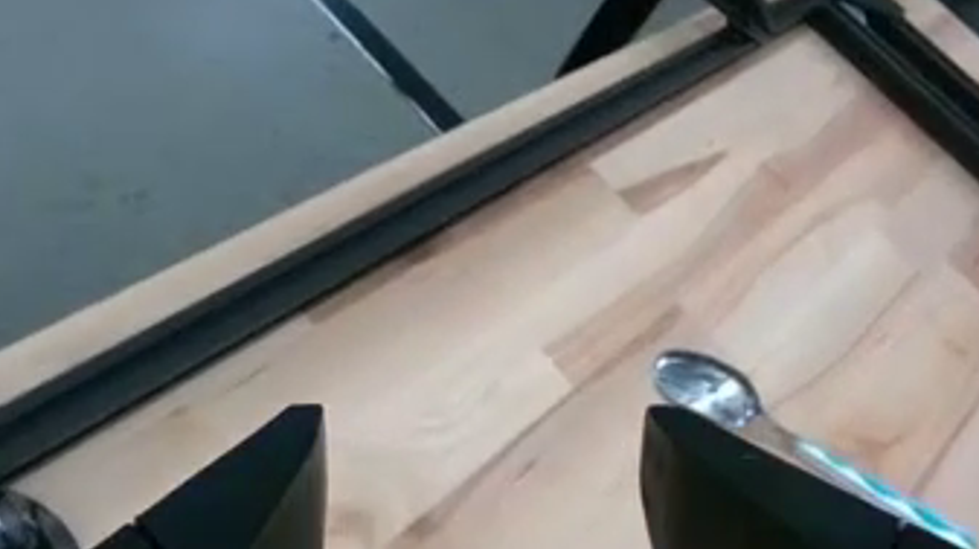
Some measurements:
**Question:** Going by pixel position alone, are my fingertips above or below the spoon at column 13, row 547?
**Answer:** Above.

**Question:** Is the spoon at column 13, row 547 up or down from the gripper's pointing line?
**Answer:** Down.

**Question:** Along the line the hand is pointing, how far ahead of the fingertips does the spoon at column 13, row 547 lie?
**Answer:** Approximately 14.5cm.

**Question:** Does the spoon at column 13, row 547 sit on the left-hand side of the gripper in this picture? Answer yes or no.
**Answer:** Yes.

